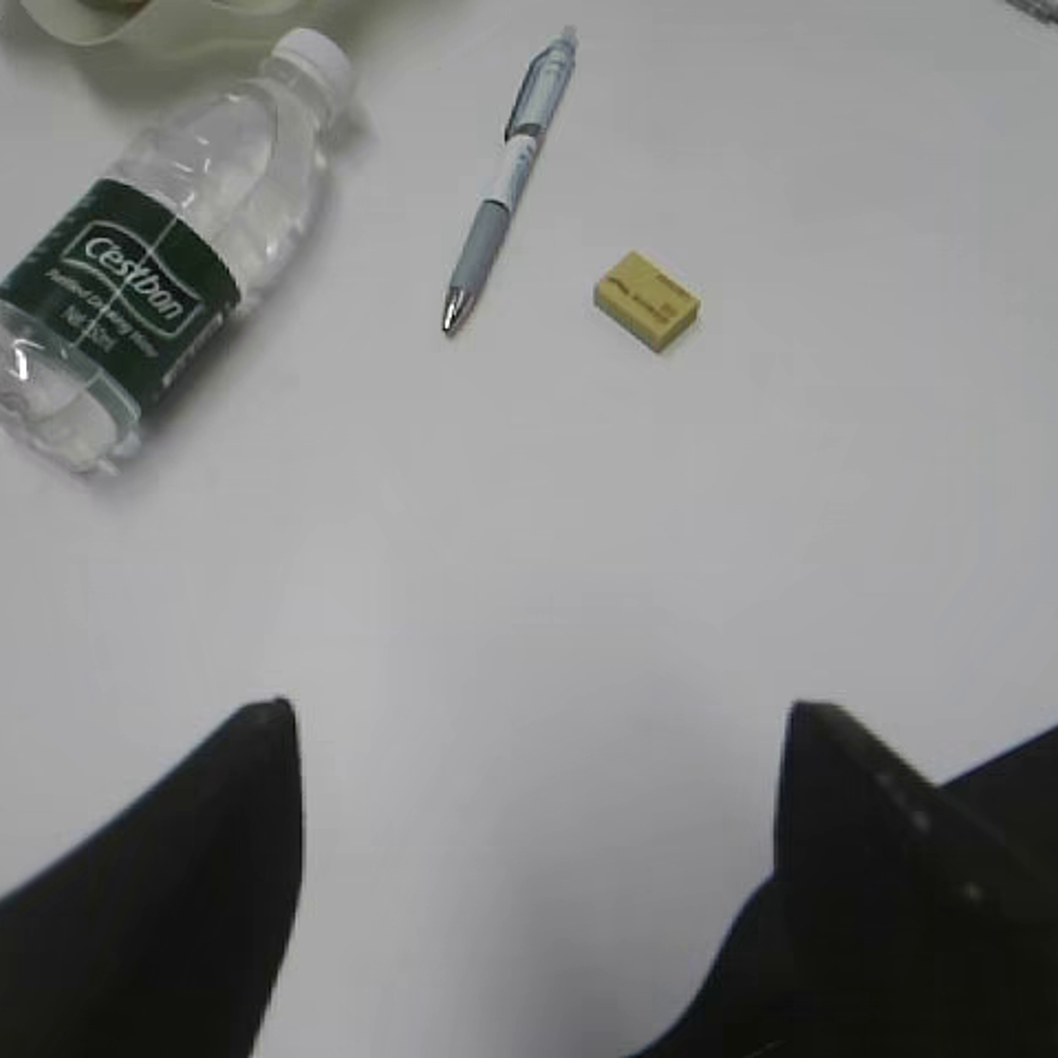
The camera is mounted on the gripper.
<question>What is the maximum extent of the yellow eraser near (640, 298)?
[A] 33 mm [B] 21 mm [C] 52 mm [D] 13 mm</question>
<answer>A</answer>
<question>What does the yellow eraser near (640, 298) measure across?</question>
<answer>23 mm.</answer>
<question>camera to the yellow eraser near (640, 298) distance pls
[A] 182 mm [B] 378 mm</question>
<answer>B</answer>
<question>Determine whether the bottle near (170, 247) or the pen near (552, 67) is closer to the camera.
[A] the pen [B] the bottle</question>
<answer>B</answer>
